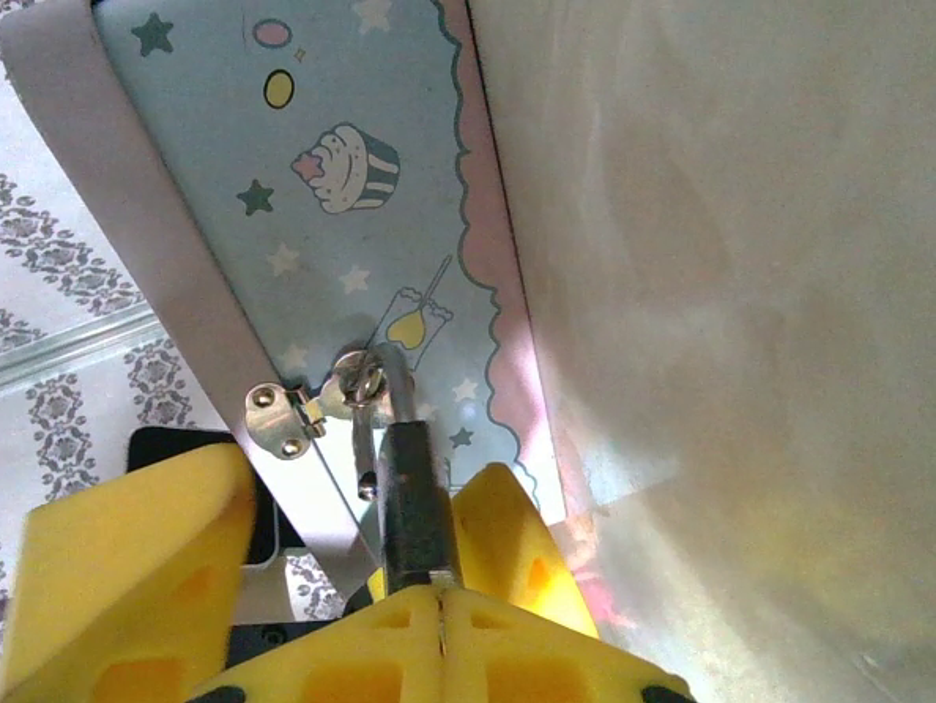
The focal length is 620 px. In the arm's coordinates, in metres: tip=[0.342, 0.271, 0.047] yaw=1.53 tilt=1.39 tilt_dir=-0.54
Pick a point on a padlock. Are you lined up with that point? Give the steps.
Padlock: at (413, 497)
Going straight down, the gripper lands at: (688, 518)
Offset right in the image ~ -0.018 m
Offset up in the image ~ -0.009 m (measured in the arm's xy plane; from this camera angle, the point appears above the landing spot)
Image right, in the arm's axes = (cos(yaw), sin(yaw)) = (cos(1.53), sin(1.53)) = (0.041, 0.999)
Image up, in the arm's axes = (-sin(yaw), cos(yaw)) = (-0.999, 0.041)
Move = offset right * image right + offset up * image up = -0.018 * (0.041, 0.999) + (-0.009) * (-0.999, 0.041) = (0.008, -0.018) m
New position = tip + move = (0.342, 0.271) + (0.008, -0.018) = (0.350, 0.253) m
Length of the move = sqrt(0.008**2 + (-0.018)**2) = 0.01970 m
Lined up (within 0.02 m)? 0.01970 < 0.02, so yes
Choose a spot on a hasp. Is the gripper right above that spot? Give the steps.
Hasp: at (282, 410)
Going straight down, the gripper lands at: (688, 518)
Offset right in the image ~ -0.042 m
Offset up in the image ~ -0.038 m (measured in the arm's xy plane; from this camera angle, the point appears above the landing spot)
Image right, in the arm's axes = (cos(yaw), sin(yaw)) = (cos(1.53), sin(1.53)) = (0.041, 0.999)
Image up, in the arm's axes = (-sin(yaw), cos(yaw)) = (-0.999, 0.041)
Move = offset right * image right + offset up * image up = -0.042 * (0.041, 0.999) + (-0.038) * (-0.999, 0.041) = (0.036, -0.044) m
New position = tip + move = (0.342, 0.271) + (0.036, -0.044) = (0.378, 0.227) m
Length of the move = sqrt(0.036**2 + (-0.044)**2) = 0.057 m
Lined up (within 0.02 m)? 0.057 >= 0.02, so no
